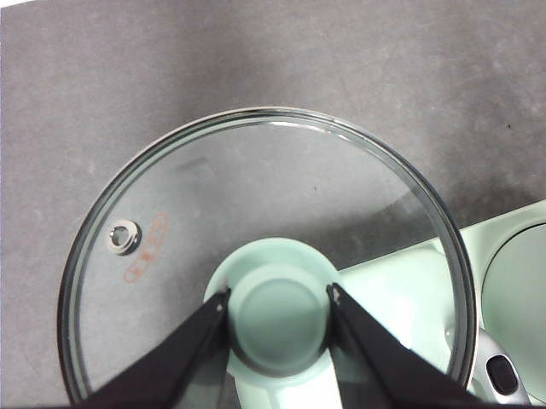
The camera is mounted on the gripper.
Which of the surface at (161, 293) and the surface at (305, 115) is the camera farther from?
the surface at (161, 293)

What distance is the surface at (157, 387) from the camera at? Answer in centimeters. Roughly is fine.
roughly 7 cm

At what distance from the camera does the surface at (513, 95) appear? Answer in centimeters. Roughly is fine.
roughly 43 cm

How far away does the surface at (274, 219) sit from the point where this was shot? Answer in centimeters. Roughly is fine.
roughly 38 cm

